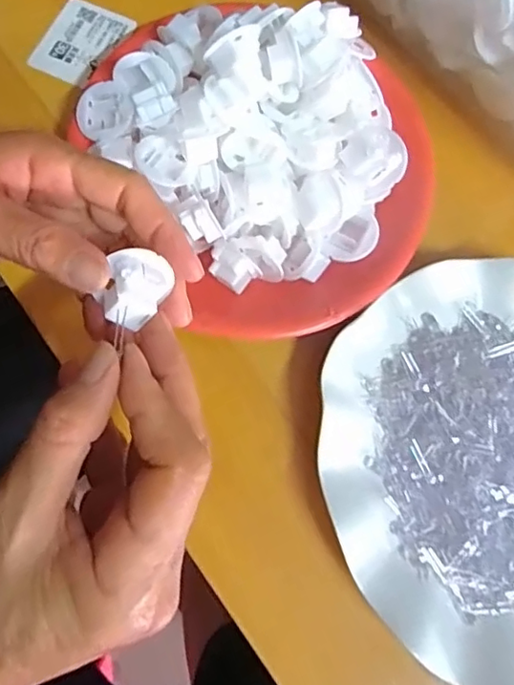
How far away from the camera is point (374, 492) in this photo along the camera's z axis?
0.296 meters

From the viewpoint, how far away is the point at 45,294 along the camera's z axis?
11.29 inches

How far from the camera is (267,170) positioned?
0.275 m

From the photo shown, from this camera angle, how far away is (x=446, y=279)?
0.988ft

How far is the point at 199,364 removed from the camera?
1.007ft

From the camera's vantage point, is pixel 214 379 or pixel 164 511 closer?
pixel 164 511

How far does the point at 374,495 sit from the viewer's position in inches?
11.63

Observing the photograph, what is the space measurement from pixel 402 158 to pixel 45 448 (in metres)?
0.204

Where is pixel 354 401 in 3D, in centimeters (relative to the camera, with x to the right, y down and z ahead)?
(4.6, 2.2, 29.6)

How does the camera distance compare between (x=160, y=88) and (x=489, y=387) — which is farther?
(x=489, y=387)

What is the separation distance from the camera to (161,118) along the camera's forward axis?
0.884ft

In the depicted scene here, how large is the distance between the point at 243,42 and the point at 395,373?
0.179 metres

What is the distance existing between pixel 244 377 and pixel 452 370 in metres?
0.102

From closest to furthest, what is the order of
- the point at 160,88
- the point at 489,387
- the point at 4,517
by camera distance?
the point at 4,517 < the point at 160,88 < the point at 489,387

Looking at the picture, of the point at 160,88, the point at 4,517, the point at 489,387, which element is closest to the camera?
the point at 4,517

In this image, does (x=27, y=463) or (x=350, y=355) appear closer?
(x=27, y=463)

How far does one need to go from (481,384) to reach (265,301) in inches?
4.32

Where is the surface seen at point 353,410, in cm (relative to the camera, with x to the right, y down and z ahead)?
(4.5, 2.6, 29.5)

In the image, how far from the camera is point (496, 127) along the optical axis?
327mm

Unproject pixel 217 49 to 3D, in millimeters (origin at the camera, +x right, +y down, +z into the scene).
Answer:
(-19, -143, 246)

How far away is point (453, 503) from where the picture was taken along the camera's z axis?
293mm

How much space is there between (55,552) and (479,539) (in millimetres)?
189

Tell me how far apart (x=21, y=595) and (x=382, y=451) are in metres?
0.171
